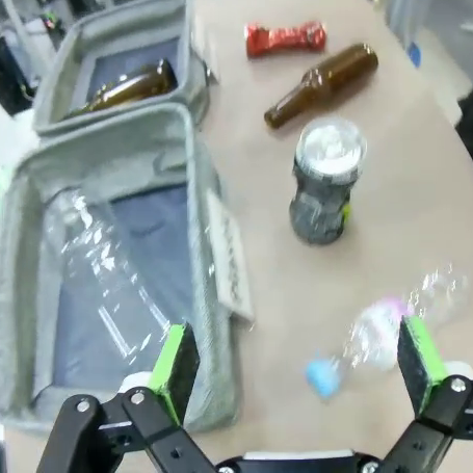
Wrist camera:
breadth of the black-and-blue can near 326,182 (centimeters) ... 5
